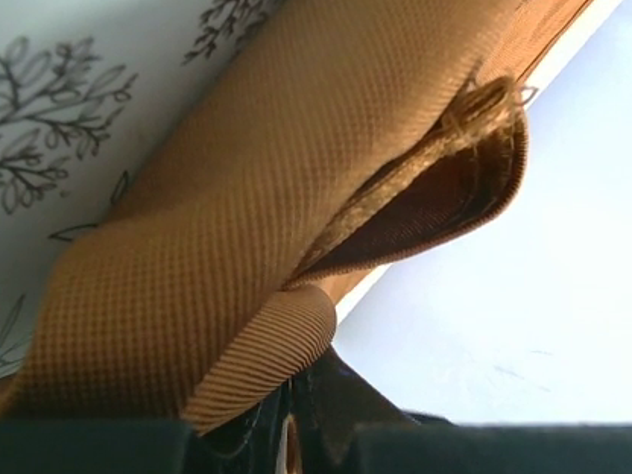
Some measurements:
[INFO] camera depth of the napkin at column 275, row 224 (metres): 0.060
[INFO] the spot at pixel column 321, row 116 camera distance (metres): 0.060
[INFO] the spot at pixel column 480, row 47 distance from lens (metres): 0.066
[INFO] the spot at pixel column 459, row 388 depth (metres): 0.750
